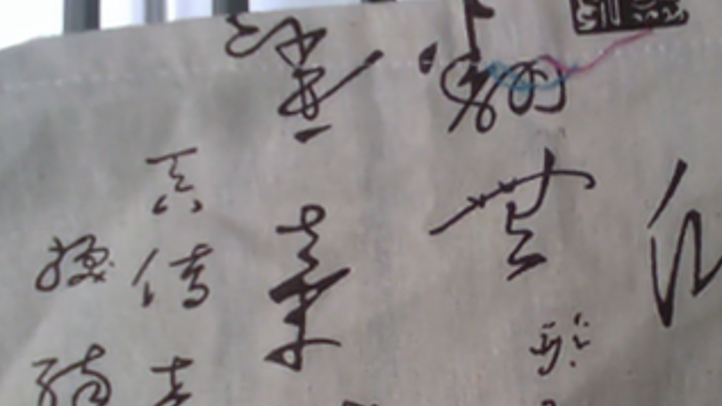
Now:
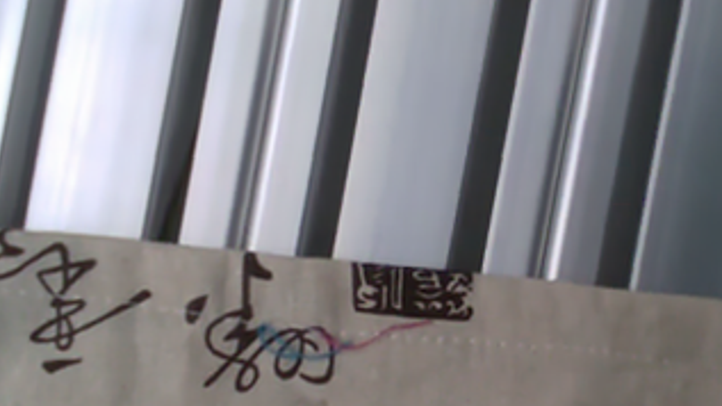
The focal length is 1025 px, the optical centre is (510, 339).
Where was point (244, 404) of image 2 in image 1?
[489, 143]
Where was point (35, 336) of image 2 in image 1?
[282, 109]
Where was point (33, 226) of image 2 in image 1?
[257, 8]
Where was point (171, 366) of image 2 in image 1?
[415, 117]
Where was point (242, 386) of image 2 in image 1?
[483, 127]
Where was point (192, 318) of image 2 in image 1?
[426, 67]
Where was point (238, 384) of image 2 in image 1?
[478, 125]
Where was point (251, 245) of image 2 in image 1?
out of view
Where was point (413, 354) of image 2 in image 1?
[639, 66]
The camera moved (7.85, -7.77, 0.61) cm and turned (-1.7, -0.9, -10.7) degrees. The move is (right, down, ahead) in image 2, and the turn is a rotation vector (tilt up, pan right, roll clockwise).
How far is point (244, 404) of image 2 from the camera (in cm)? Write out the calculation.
Same point in image 1: (489, 143)
Lens distortion: small
Corrected for the turn = (489, 143) rotated by (1.7, 0.9, 10.7) degrees = (545, 112)
Parallax in x = 545 - 244 = 301 px
Pixels from centre = 545 - 510 = 35 px
Depth = (focal length * move right - pixels from centre * move ahead) / parallax = (1025 * 7.85 - 35 * 0.61) / 301 = (8046.25 - 21.35) / 301 = 8024.9 / 301 = 26.7 cm
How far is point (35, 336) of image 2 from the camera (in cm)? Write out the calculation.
Same point in image 1: (282, 109)
Lens distortion: small
Corrected for the turn = (282, 109) rotated by (1.7, 0.9, 10.7) degrees = (347, 41)
Parallax in x = 347 - 35 = 312 px
Pixels from centre = 347 - 510 = -163 px
Depth = (focal length * move right - pixels from centre * move ahead) / parallax = (1025 * 7.85 - (-163) * 0.61) / 312 = (8046.25 - (-99.43)) / 312 = 8145.68 / 312 = 26.1 cm
